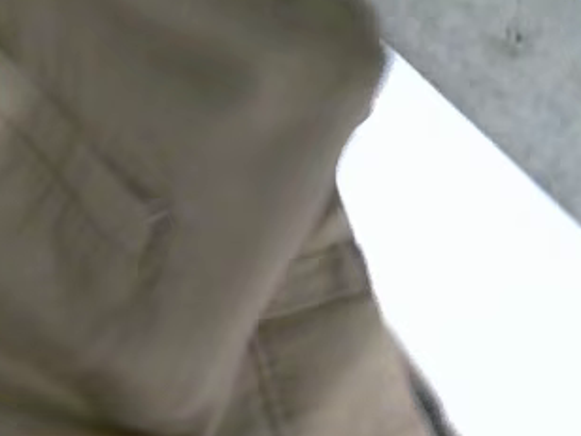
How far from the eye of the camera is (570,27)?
60.5 cm

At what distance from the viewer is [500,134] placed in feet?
2.16

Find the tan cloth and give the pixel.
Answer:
(144, 267)

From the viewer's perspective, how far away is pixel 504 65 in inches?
25.17

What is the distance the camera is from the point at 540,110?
0.64m

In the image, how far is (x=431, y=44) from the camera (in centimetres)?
66.8
